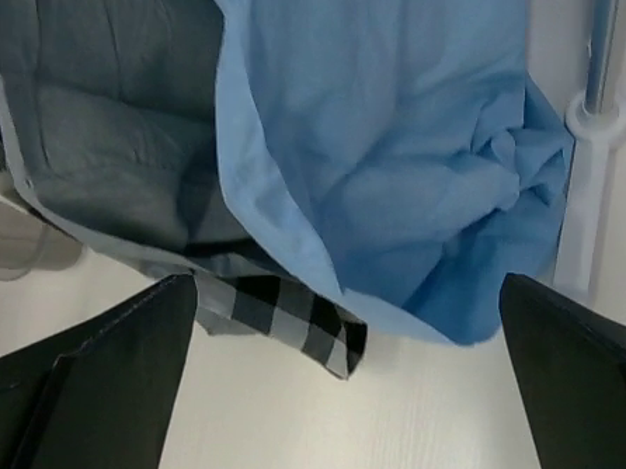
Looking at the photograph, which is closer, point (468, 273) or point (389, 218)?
point (389, 218)

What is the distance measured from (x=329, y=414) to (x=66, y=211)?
343 mm

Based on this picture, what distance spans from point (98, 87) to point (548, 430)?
28.0 centimetres

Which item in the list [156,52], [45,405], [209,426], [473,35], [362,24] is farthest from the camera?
[209,426]

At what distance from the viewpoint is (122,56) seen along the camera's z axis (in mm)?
313

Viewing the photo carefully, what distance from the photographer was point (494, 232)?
1.426 ft

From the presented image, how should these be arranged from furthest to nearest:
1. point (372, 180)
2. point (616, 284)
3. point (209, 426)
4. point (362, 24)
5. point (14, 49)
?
1. point (209, 426)
2. point (616, 284)
3. point (372, 180)
4. point (362, 24)
5. point (14, 49)

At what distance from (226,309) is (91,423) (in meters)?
0.30

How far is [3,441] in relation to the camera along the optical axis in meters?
0.07

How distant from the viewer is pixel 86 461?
95 mm

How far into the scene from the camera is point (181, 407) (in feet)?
1.93

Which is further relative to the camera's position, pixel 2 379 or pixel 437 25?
pixel 437 25

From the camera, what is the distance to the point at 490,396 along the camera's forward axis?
48.4 centimetres

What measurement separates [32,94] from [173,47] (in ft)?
0.33

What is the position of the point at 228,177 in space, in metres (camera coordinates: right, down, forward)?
(-0.039, -0.026, 0.257)

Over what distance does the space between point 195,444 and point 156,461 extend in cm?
48.2

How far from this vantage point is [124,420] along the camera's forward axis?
0.11m

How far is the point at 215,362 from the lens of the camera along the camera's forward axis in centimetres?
58.8

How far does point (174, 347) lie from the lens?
0.14 meters

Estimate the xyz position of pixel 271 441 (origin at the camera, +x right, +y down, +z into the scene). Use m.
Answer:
(-0.040, 0.201, 0.546)

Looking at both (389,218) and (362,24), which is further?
(389,218)

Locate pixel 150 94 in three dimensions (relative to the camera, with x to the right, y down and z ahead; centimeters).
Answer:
(-9.8, -8.5, 33.7)

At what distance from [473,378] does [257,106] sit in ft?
1.15
